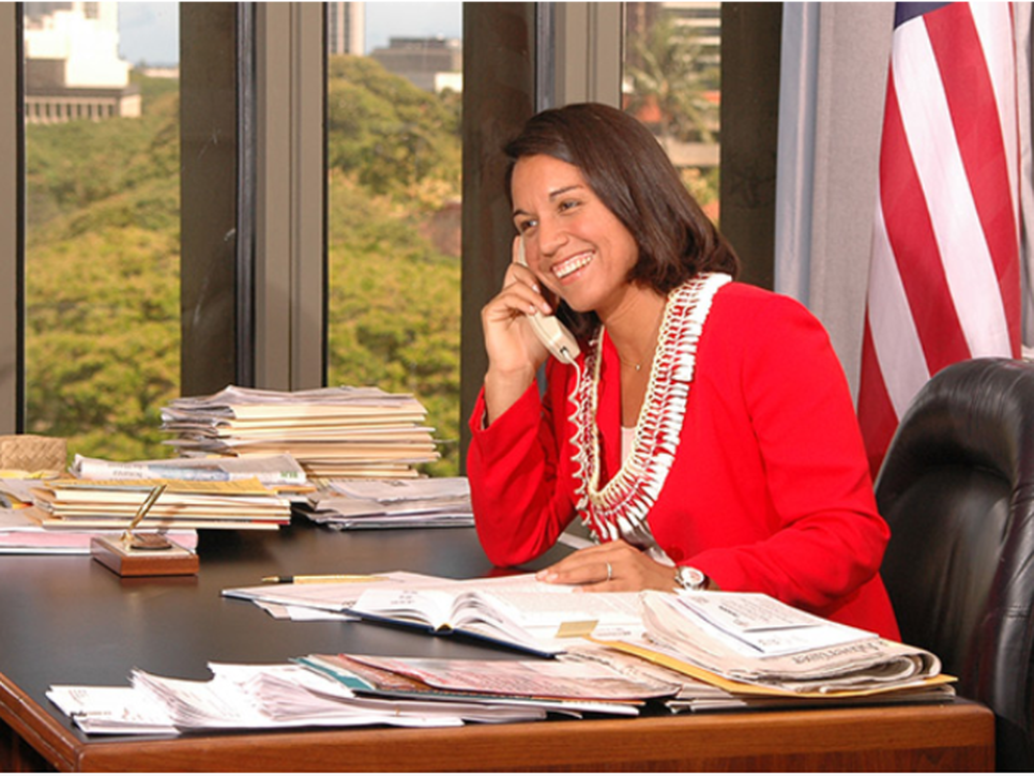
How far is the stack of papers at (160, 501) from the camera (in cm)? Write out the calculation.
Edge pixels: (33, 504), (290, 504)
Real size across the line of sight: about 25.9 cm
Apparent size = 290 - 33 = 257 px
Focal length: about 3280 px
Distance = focal length * real size / apparent size = 3280 * 25.9 / 257 = 330.6 cm
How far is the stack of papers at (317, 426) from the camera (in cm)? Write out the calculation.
Edge pixels: (162, 429), (434, 433)
Real size across the line of sight: about 30.8 cm
Apparent size = sqrt((434 - 162)^2 + (433 - 429)^2) = 272 px
Distance = focal length * real size / apparent size = 3280 * 30.8 / 272 = 371.4 cm
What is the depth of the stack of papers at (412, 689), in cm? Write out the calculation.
Edge pixels: (294, 662), (639, 710)
Real size across the line of sight: about 28.0 cm
Apparent size = sqrt((639 - 294)^2 + (710 - 662)^2) = 348 px
Distance = focal length * real size / apparent size = 3280 * 28.0 / 348 = 263.9 cm
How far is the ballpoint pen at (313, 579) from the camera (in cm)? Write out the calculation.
Edge pixels: (262, 579), (378, 579)
Real size across the line of sight: about 10.9 cm
Apparent size = 378 - 262 = 116 px
Distance = focal length * real size / apparent size = 3280 * 10.9 / 116 = 308.2 cm
